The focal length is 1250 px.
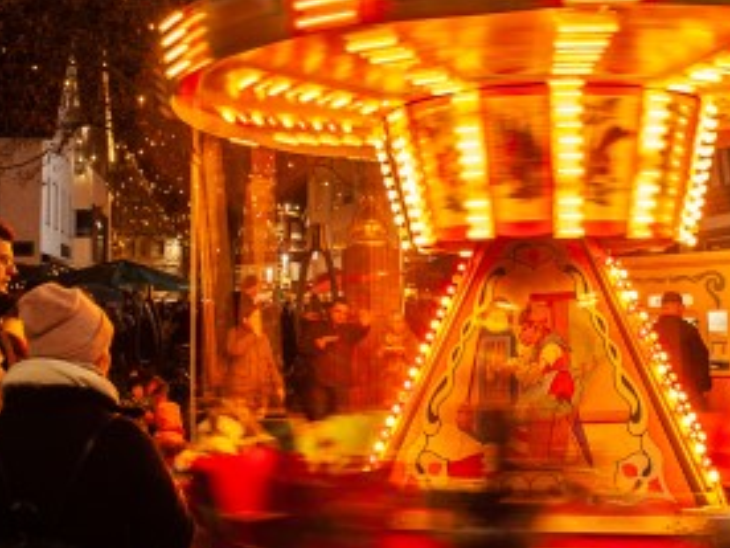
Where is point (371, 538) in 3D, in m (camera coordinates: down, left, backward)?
(1.40, -0.03, -6.74)

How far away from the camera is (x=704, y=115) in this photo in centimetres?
851

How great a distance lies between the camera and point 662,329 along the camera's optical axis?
10.7 metres

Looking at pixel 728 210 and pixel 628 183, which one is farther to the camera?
pixel 728 210

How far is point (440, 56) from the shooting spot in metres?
7.80

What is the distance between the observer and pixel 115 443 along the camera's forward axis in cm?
279

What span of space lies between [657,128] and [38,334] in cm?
591

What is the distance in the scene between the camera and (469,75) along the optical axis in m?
8.34

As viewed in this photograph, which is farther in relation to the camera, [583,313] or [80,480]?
[583,313]

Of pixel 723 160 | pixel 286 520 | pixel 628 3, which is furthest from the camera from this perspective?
pixel 723 160

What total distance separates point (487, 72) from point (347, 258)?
892 cm

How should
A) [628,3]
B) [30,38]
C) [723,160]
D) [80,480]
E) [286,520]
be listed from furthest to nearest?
[723,160] > [30,38] > [286,520] > [628,3] > [80,480]

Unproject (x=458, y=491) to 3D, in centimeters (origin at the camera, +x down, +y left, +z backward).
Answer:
(120, -52, -703)

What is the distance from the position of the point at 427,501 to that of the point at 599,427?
1.67 meters

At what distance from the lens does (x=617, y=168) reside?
810 cm

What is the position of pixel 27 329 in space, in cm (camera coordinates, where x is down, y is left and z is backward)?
(13, 79, -294)

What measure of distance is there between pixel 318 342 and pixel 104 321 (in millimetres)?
10195

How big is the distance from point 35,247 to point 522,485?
36677 millimetres

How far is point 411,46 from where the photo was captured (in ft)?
24.2

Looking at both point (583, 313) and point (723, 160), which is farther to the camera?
point (723, 160)

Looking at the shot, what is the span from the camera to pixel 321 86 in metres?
8.64

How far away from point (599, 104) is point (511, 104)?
55 cm

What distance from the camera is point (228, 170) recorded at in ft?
59.6
